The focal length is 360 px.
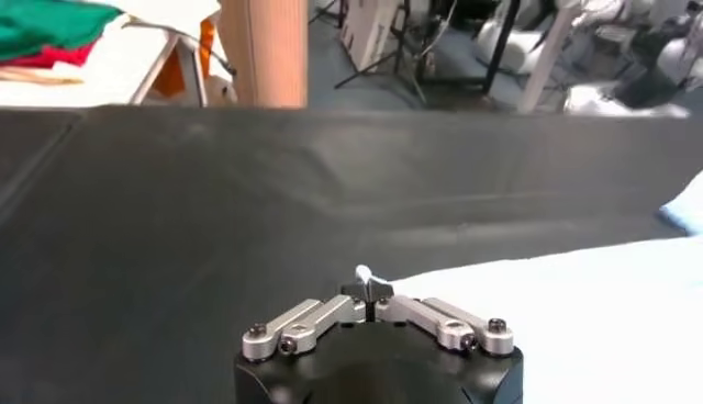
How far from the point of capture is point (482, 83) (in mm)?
2367

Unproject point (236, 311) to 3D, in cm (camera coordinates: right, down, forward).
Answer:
(-7.3, 6.8, 22.8)

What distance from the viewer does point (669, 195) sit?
0.36m

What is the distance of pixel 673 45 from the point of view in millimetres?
1529

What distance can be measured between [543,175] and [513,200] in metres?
0.06

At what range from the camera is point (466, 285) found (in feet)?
0.86

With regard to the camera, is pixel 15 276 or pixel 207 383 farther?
pixel 15 276

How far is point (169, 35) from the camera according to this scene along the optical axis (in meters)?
0.61

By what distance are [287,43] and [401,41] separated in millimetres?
910

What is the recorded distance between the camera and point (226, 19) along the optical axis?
5.001 feet

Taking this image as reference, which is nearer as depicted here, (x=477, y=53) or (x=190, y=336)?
(x=190, y=336)

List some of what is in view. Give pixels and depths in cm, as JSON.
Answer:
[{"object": "black table", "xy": [221, 187], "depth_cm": 30.9}]

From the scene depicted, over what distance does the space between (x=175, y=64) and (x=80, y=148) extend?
2.093 ft

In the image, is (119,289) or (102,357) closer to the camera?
(102,357)

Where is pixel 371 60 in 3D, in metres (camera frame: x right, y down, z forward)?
(0.131, -0.943, 2.385)

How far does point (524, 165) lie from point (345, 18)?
9.644 ft

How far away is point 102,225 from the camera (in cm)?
26.8

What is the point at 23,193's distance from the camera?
0.28 metres
